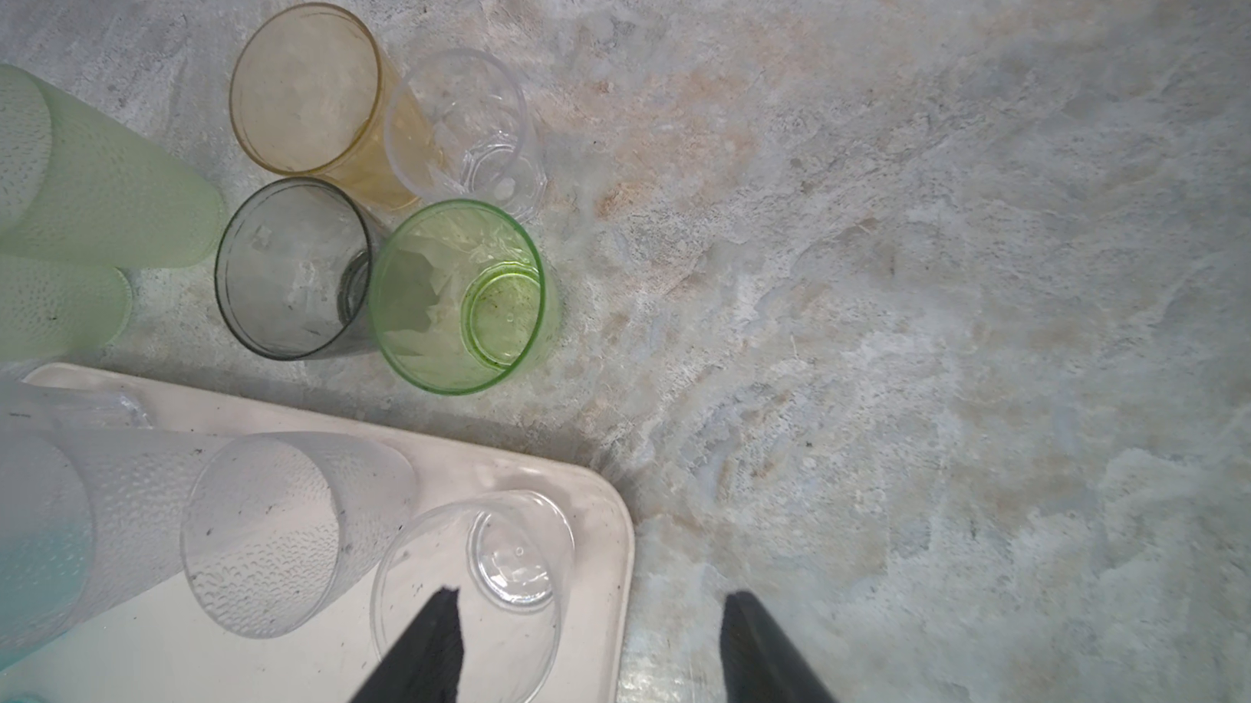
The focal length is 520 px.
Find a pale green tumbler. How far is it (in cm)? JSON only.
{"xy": [35, 181], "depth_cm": 21.9}
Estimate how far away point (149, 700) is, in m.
0.29
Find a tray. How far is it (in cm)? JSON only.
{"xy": [179, 701], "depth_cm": 28.9}
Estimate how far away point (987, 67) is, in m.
0.26
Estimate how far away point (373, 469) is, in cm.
23.4
